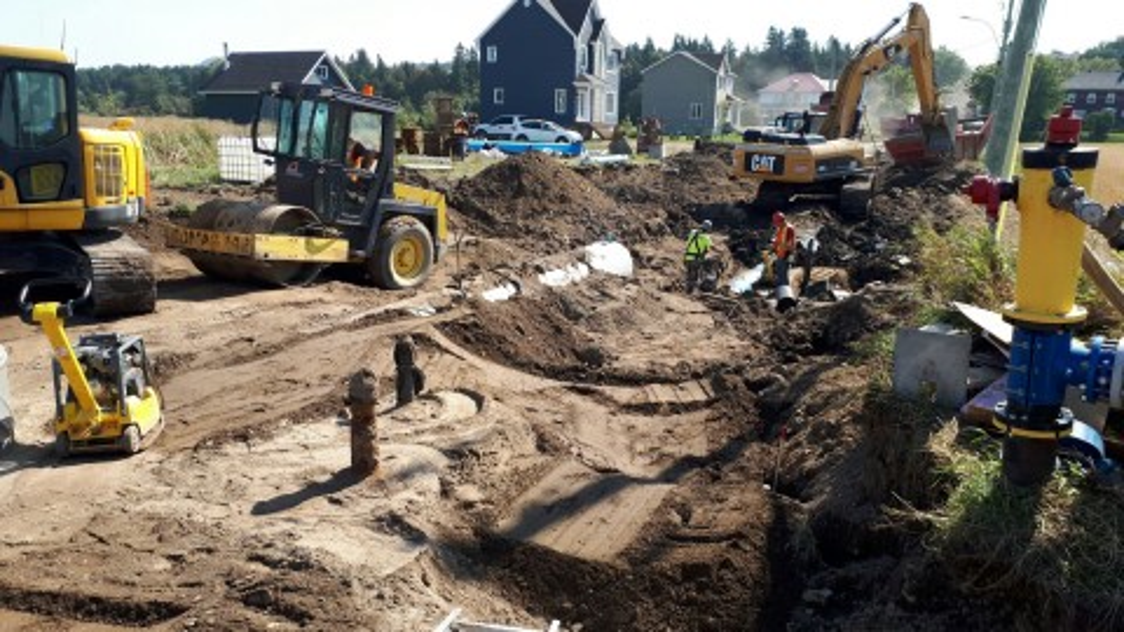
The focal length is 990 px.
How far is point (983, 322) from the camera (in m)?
5.988
